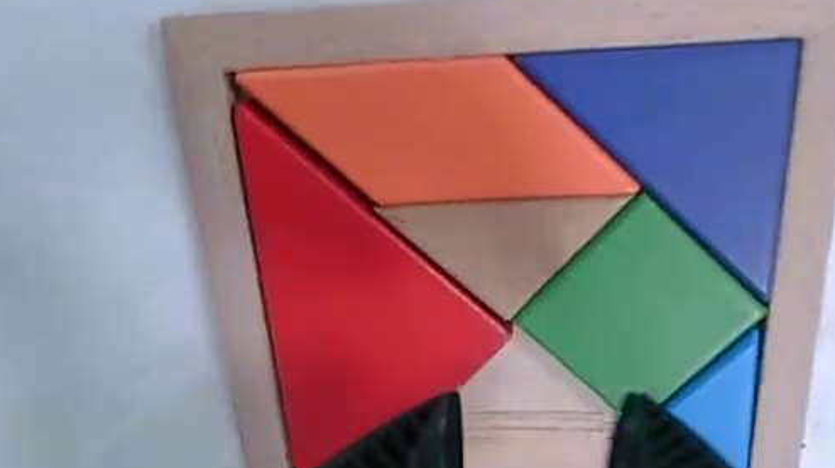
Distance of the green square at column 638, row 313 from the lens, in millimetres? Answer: About 147 millimetres.
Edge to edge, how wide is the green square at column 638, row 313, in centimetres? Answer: About 3.4 centimetres.
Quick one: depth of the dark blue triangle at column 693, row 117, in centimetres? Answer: About 13.3 centimetres.
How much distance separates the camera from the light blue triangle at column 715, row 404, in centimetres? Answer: About 15.3 centimetres.
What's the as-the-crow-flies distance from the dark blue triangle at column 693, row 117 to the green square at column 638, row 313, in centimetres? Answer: About 3.8 centimetres.
